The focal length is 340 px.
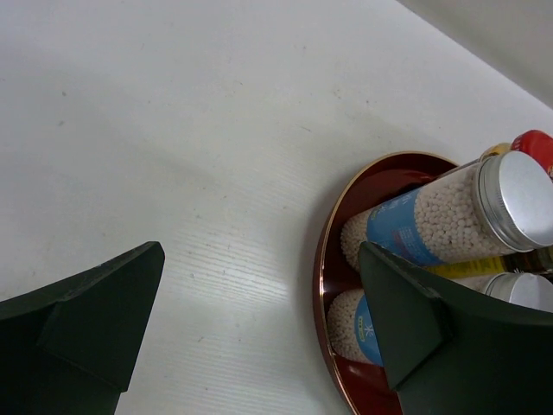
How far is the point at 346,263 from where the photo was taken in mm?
305

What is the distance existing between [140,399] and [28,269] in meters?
0.109

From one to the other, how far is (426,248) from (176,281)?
0.577 feet

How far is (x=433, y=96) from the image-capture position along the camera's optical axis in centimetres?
43.9

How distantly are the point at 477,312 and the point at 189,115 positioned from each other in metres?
0.263

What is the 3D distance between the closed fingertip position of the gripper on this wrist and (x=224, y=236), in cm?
12.3

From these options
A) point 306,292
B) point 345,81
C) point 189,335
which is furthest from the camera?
point 345,81

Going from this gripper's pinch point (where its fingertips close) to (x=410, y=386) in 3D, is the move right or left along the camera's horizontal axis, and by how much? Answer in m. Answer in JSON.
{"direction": "right", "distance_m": 0.045}

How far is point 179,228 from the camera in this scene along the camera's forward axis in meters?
0.255

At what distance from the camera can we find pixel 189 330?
238 mm

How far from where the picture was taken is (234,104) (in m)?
0.306

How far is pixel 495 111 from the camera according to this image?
0.493 m

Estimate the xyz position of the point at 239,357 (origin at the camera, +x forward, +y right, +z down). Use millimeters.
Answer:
(248, -22, 107)

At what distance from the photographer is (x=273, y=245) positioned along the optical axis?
0.931 ft

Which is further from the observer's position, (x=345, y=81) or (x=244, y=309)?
(x=345, y=81)

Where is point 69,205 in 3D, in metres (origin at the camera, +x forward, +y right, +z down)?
(0.229, -0.138, -0.005)

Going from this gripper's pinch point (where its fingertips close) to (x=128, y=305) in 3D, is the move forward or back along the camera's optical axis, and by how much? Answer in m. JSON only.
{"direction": "back", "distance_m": 0.033}

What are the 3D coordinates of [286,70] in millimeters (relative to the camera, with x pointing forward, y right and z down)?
(343, 17, -145)

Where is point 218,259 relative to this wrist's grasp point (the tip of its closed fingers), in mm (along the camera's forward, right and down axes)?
(112, -36, 20)

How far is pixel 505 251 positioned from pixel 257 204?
177 millimetres

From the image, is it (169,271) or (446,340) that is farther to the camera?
(169,271)

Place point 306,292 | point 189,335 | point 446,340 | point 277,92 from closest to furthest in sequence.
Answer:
point 446,340 → point 189,335 → point 306,292 → point 277,92

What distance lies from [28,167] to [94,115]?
2.34 inches

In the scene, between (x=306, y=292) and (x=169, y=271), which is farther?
(x=306, y=292)

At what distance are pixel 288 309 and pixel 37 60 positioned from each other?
10.56 inches

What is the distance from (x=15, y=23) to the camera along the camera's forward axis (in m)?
0.247

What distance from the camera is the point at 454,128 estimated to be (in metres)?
0.438
